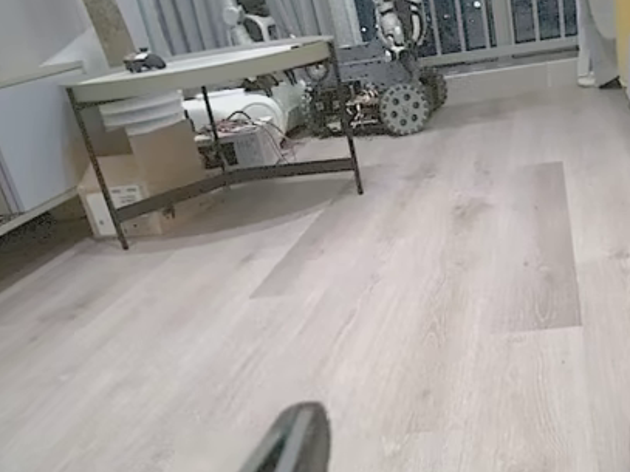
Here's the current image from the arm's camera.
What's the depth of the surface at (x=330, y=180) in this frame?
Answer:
258cm
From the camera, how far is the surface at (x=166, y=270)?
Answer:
205cm
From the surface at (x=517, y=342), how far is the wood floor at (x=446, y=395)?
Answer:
18cm
